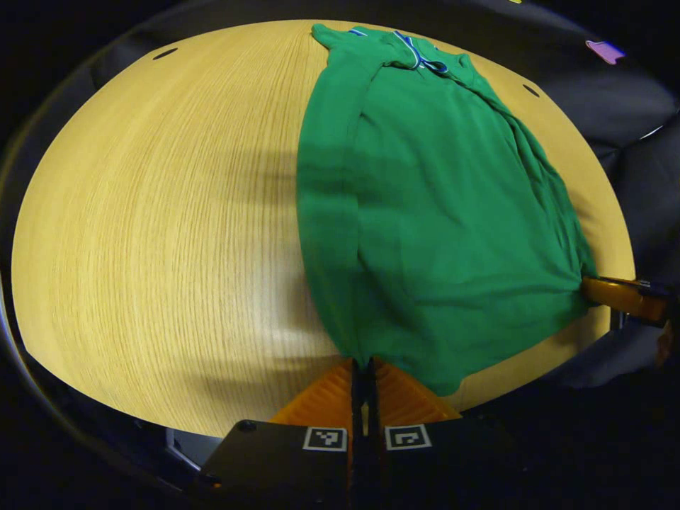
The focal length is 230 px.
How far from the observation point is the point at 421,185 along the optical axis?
0.178 m

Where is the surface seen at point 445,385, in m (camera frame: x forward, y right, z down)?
(0.150, 0.090, 0.128)

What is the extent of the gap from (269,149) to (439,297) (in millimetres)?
196

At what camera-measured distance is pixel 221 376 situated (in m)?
0.119

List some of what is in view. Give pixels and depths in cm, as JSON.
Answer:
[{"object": "green shirt", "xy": [431, 212], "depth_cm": 17.4}, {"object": "wooden table", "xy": [162, 234], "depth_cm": 13.1}]

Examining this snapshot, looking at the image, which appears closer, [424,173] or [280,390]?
[280,390]

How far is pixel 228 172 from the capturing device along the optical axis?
0.506ft

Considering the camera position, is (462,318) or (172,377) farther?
(462,318)

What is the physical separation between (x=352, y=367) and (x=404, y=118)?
25.6 centimetres

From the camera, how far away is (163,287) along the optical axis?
124 millimetres

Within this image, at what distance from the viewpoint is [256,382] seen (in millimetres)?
124

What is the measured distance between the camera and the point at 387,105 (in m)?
0.192

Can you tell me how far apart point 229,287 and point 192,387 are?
0.095 meters

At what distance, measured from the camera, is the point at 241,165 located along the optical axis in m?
0.158

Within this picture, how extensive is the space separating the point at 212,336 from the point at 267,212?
0.106 meters

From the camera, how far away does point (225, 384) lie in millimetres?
118

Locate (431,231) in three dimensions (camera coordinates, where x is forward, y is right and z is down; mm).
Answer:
(170, 72, -21)
